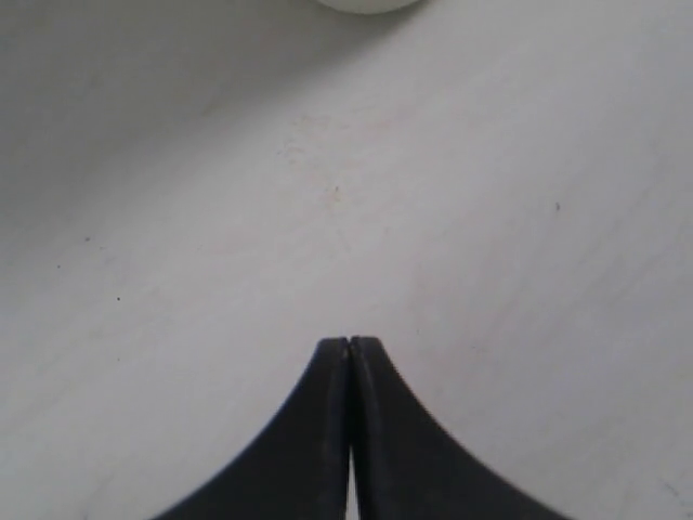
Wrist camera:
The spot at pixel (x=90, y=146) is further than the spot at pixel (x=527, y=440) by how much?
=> 67 mm
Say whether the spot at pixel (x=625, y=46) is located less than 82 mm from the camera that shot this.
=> no
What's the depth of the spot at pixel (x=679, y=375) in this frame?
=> 182 mm
